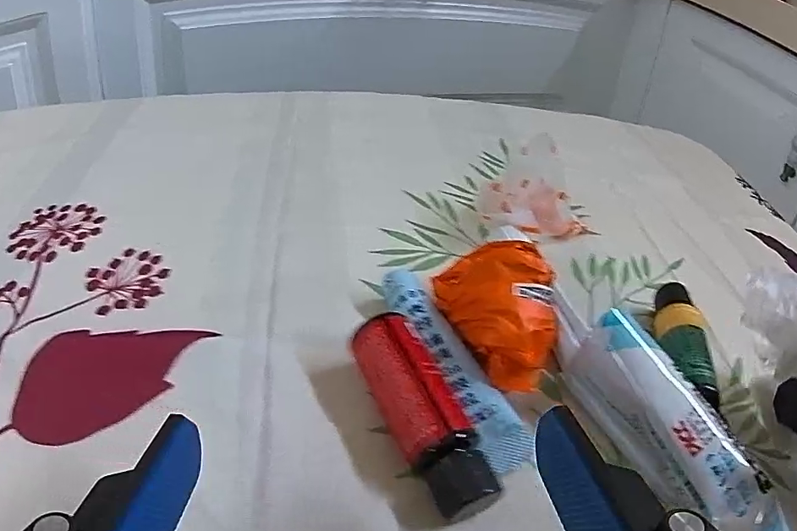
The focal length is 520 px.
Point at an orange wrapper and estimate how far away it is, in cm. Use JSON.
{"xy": [493, 296], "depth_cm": 17.3}
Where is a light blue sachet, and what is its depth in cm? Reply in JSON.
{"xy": [502, 437], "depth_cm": 16.1}
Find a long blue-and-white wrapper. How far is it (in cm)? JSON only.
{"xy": [629, 388], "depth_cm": 15.5}
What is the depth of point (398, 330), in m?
0.171
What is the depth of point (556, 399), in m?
0.183
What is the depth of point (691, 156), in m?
0.386
